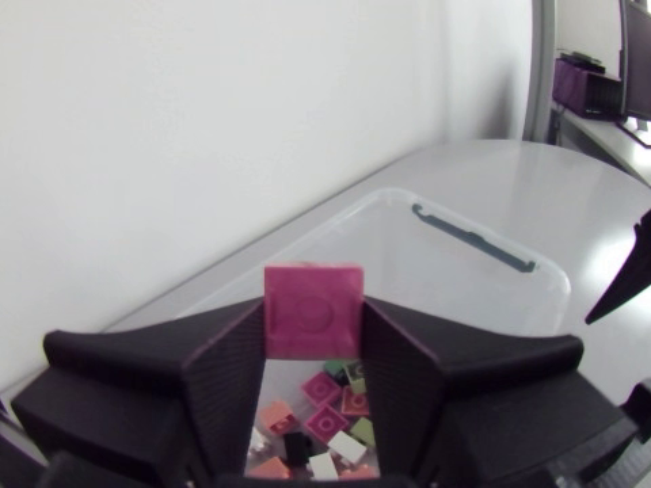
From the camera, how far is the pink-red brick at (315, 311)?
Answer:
about 10 centimetres
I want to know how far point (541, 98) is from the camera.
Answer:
about 63 centimetres
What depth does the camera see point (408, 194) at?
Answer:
about 27 centimetres
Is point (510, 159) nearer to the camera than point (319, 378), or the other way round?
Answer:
point (319, 378)
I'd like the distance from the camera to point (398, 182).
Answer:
about 61 centimetres
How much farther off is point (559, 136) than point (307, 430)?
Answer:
about 78 centimetres
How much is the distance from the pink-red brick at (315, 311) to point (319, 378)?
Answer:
about 23 centimetres
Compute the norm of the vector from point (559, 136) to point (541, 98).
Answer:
about 65 centimetres
